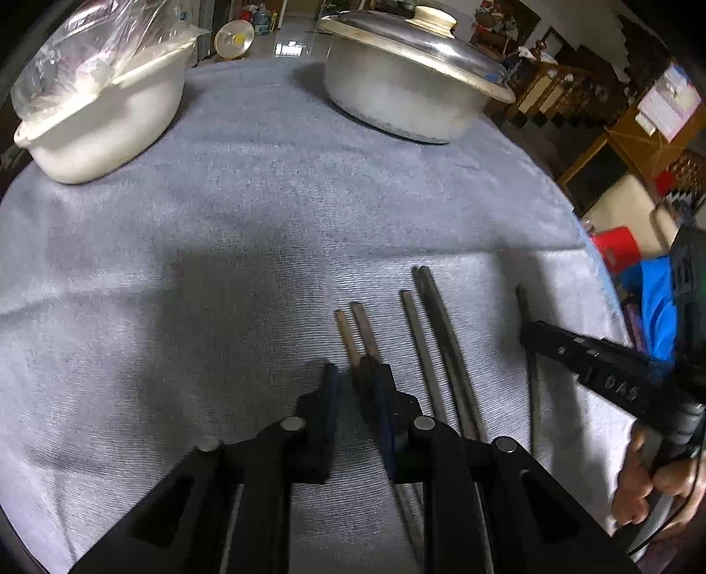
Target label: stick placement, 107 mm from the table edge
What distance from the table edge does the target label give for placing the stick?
107 mm
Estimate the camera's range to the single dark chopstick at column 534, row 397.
~15.9 centimetres
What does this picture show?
A gripper reaches over several thin sticks on a cloth-covered table, with a lidded pot and a white tub at the far side and another hand-held gripper on the right.
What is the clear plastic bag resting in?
The clear plastic bag is in the tub at the far left of the table.
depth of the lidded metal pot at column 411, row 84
~17.1 centimetres
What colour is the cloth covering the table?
The cloth is a greyish blue.
